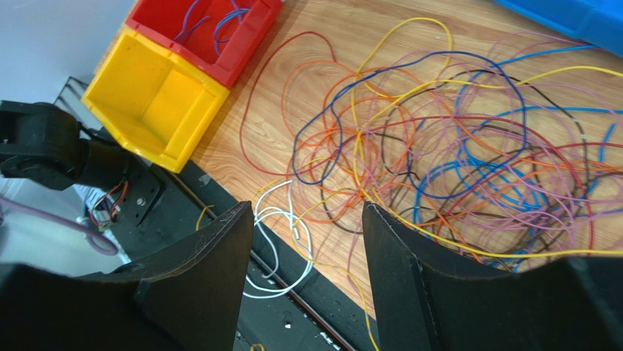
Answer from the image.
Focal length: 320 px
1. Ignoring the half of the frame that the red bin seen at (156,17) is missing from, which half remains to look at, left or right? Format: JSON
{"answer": "left"}
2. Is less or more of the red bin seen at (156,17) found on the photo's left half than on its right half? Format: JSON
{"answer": "more"}
